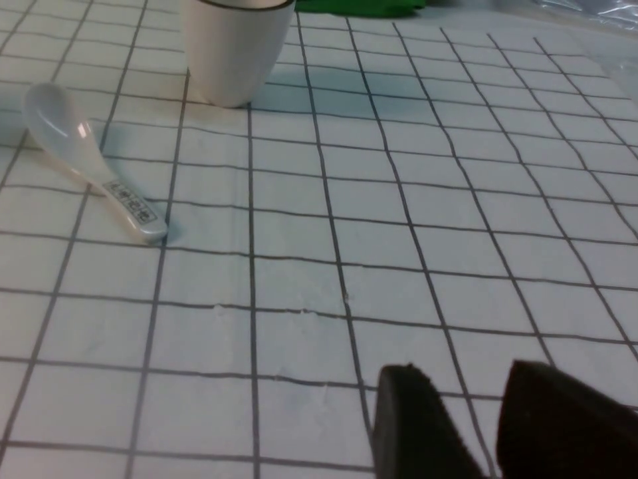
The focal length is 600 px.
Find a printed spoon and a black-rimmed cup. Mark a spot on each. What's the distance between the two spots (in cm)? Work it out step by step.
Printed spoon: at (57, 124), depth ~ 37.7 cm
Black-rimmed cup: at (234, 28), depth ~ 38.7 cm
Offset across the image ~ 12.7 cm
Depth offset = 38.7 - 37.7 = 1.0 cm
Total distance = sqrt(offset across the image**2 + depth offset**2) = sqrt(12.7**2 + 1.0**2) = 12.7 cm
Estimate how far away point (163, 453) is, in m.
0.24
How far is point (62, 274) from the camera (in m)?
0.30
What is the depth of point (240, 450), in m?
0.24
